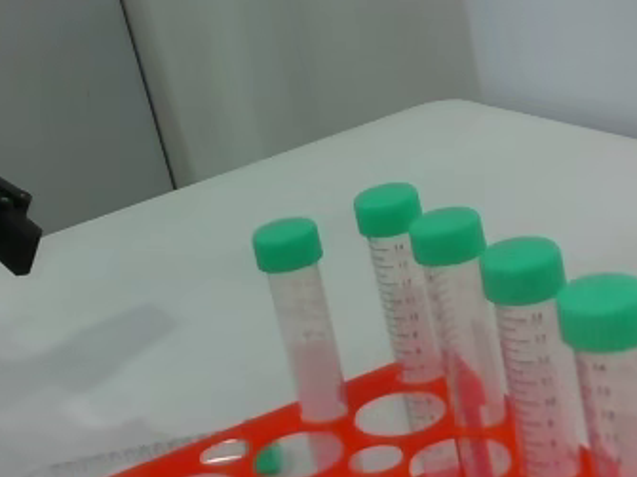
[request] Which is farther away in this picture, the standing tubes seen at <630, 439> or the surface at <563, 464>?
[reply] surface at <563, 464>
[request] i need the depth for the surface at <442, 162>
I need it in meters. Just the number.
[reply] 0.850
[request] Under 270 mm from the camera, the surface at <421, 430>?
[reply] Nope
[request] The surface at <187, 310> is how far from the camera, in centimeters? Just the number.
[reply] 69.6
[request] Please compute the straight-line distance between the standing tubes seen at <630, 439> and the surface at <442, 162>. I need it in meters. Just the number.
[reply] 0.571
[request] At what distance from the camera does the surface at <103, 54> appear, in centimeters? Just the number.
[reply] 213.1
